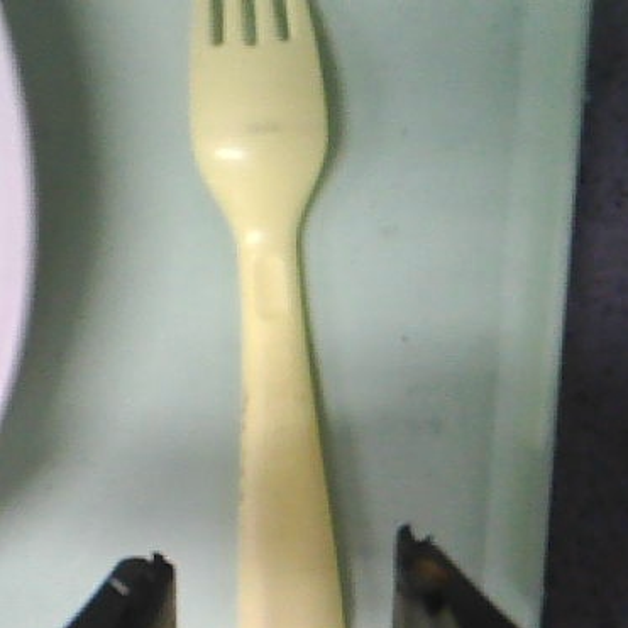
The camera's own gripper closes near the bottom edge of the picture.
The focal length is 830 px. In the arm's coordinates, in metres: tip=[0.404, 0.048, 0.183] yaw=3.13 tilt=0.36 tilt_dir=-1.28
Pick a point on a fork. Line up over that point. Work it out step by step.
Fork: at (259, 131)
Where the gripper would land: (311, 540)
Offset right in the image ~ -0.008 m
Offset up in the image ~ 0.080 m
Image right, in the arm's axes = (cos(yaw), sin(yaw)) = (cos(3.13), sin(3.13)) = (-1.000, 0.012)
Image up, in the arm's axes = (-sin(yaw), cos(yaw)) = (-0.012, -1.000)
Move = offset right * image right + offset up * image up = -0.008 * (-1.000, 0.012) + 0.080 * (-0.012, -1.000) = (0.007, -0.080) m
New position = tip + move = (0.404, 0.048) + (0.007, -0.080) = (0.411, -0.032) m
Length of the move = sqrt(0.007**2 + (-0.080)**2) = 0.080 m
Lined up before moving (within 0.02 m)? 0.080 >= 0.02, so no
